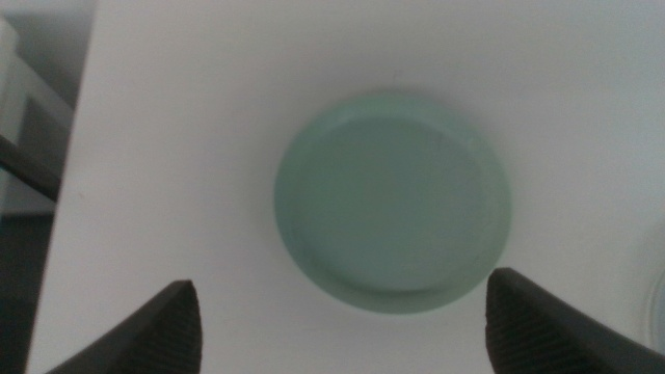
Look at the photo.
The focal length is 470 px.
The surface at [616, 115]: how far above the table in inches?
0.0
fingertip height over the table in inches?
9.3
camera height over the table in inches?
14.1
